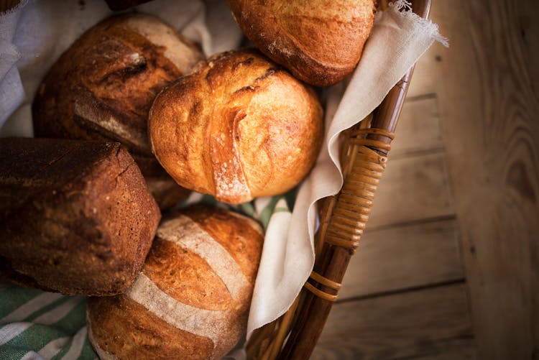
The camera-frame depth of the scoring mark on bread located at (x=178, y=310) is 54.4 cm.
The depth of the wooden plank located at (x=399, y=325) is 73.3 cm.
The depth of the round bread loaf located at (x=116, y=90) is 57.3 cm.
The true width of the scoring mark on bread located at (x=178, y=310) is 2.6 cm.
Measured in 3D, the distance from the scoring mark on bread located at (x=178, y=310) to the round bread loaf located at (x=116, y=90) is 25.2 cm.
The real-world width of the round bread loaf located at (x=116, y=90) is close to 14.9 cm.
